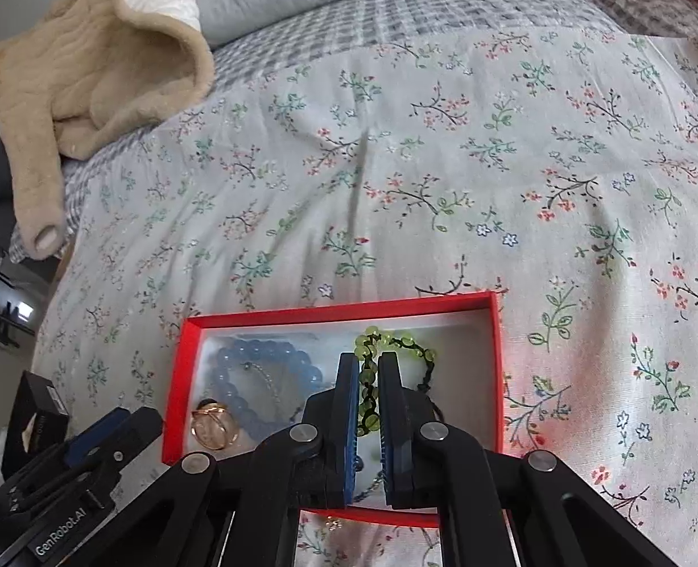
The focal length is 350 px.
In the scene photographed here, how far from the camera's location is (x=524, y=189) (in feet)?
0.692

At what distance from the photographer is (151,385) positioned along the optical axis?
26.0 cm

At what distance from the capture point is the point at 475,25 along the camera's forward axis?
280mm

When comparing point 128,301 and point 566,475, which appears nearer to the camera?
point 566,475

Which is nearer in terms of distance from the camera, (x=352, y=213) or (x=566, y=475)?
(x=566, y=475)

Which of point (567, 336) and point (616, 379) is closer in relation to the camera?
point (616, 379)

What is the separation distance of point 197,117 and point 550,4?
479mm

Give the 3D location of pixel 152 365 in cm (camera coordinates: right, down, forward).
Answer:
(-17.5, 7.3, 27.0)

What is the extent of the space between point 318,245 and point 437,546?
0.211 meters

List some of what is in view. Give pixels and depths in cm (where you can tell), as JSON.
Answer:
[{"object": "red box", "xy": [184, 375], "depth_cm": 19.4}, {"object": "green bracelet", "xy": [369, 385]}]

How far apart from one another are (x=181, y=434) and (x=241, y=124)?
1.100 ft

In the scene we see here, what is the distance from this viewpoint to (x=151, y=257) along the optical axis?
34.5cm

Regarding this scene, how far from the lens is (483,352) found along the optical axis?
0.445ft

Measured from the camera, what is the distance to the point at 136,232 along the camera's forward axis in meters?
0.394

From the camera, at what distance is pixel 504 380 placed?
167 millimetres

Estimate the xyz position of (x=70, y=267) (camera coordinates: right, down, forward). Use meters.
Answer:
(-0.489, -0.024, 0.468)

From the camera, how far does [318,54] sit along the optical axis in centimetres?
34.4

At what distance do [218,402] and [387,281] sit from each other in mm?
125
